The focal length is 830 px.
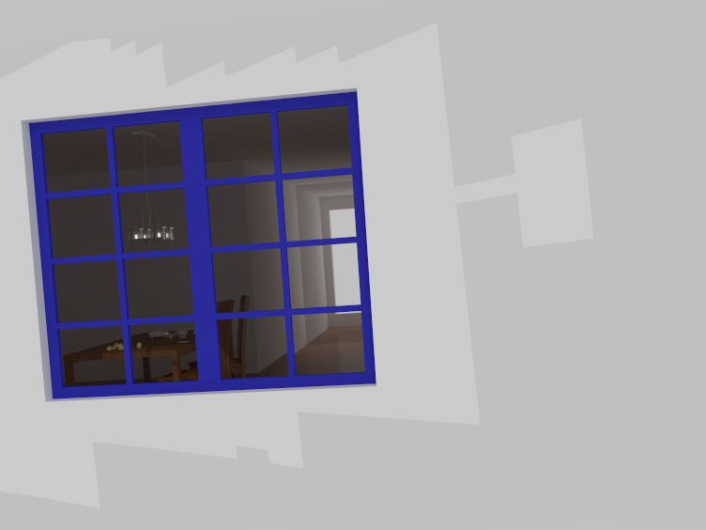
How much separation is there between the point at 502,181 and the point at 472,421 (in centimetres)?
114

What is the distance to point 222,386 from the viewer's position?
4.18 meters

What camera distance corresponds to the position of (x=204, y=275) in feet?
13.7

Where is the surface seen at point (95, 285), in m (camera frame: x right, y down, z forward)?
(-2.98, 0.23, 9.52)

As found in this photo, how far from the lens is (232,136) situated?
298 inches

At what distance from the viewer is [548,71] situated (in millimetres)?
3923

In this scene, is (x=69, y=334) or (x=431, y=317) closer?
(x=431, y=317)

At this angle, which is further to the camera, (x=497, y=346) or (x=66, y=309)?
(x=66, y=309)

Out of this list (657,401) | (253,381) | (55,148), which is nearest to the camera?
(657,401)

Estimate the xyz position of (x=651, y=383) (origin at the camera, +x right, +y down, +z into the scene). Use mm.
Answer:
(1381, 552, 3907)

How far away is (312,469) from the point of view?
406cm

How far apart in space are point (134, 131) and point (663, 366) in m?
4.67

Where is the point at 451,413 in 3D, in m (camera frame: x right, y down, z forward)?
(0.47, 0.71, 3.99)

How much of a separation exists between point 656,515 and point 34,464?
3.08 meters

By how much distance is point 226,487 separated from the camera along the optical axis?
4.09 metres

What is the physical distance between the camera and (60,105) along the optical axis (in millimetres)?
4139

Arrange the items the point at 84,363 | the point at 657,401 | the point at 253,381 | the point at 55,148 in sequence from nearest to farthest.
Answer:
the point at 657,401, the point at 253,381, the point at 55,148, the point at 84,363

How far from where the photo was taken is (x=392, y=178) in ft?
13.1

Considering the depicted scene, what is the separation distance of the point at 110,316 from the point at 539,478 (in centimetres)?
668

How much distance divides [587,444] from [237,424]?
1.68 metres

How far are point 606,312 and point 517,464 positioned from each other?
2.72ft

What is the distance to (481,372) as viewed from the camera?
157 inches
